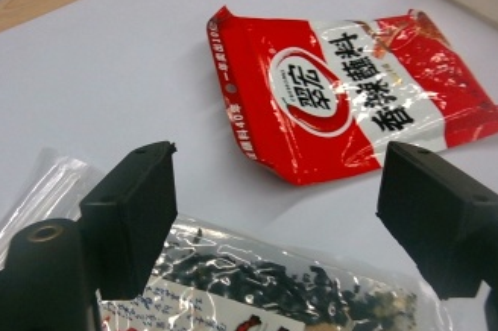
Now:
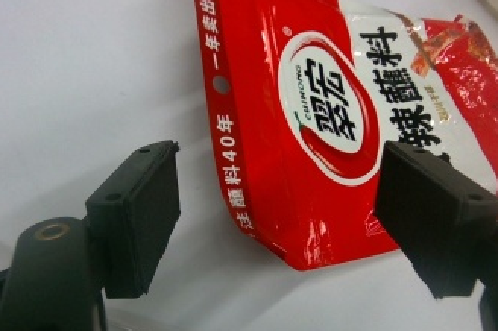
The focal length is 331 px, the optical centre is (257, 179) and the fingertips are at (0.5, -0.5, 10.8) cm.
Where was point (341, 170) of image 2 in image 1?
[320, 127]
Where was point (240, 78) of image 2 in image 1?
[243, 82]
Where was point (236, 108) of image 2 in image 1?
[242, 99]
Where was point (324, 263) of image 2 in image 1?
[312, 181]
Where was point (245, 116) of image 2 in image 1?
[248, 103]
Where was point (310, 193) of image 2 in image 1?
[297, 143]
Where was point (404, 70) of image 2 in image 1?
[366, 57]
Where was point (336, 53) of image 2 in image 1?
[310, 57]
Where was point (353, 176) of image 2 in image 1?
[329, 131]
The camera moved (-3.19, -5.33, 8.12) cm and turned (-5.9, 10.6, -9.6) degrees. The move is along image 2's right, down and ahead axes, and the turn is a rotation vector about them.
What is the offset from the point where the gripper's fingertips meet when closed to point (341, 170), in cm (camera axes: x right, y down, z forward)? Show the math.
In image 1: (320, 127)
Lens distortion: small
With the camera's turn undone = (320, 127) rotated by (5.9, -10.6, 9.6) degrees = (269, 99)
Shift in x = 269 - 341 = -72 px
Pixels from centre = 269 - 257 = 12 px
Depth = (focal length * move right - pixels from centre * move ahead) / shift = (331 * (-3.19) - 12 * 8.12) / (-72) = (-1055.89 - 97.44) / (-72) = -1153.33 / (-72) = 16.0 cm
Right of the camera = (x - centre x) * depth / focal length = (341 - 257) * 16.0 / 331 = 4.1 cm
Down from the camera = (y - centre y) * depth / focal length = (170 - 179) * 16.0 / 331 = -0.4 cm
From the fingertips = (right, down, depth) - fingertips = (4.1, -0.4, 16.0) - (0.5, -0.5, 10.8) = (3.6, 0.1, 5.2) cm
Is that point where the fingertips would close? no
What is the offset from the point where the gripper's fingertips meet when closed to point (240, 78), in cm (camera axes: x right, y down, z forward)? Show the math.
In image 1: (243, 82)
Lens distortion: small
With the camera's turn undone = (243, 82) rotated by (5.9, -10.6, 9.6) degrees = (200, 35)
Shift in y = 35 - 78 = -43 px
Pixels from centre = 35 - 179 = -144 px
Depth = (focal length * move down - pixels from centre * move ahead) / shift = (331 * (-5.33) - (-144) * 8.12) / (-43) = (-1764.23 - (-1169.28)) / (-43) = -594.95 / (-43) = 13.8 cm
Right of the camera = (x - centre x) * depth / focal length = (240 - 257) * 13.8 / 331 = -0.7 cm
Down from the camera = (y - centre y) * depth / focal length = (78 - 179) * 13.8 / 331 = -4.2 cm
From the fingertips = (right, down, depth) - fingertips = (-0.7, -4.2, 13.8) - (0.5, -0.5, 10.8) = (-1.2, -3.7, 3.0) cm
Is that point where the fingertips would close? no
